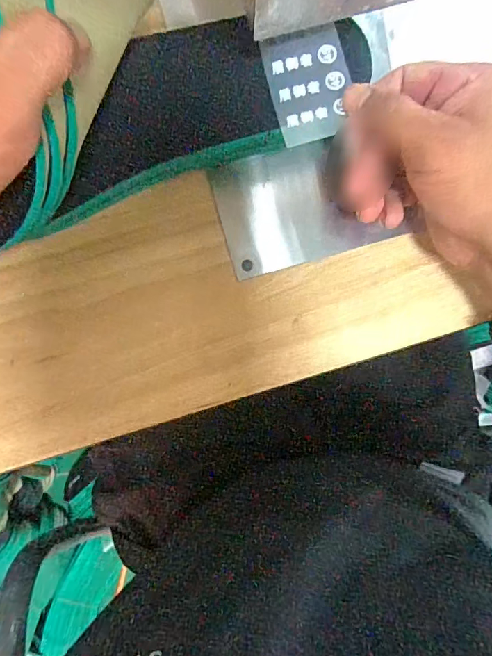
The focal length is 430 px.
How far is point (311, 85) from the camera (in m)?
0.23
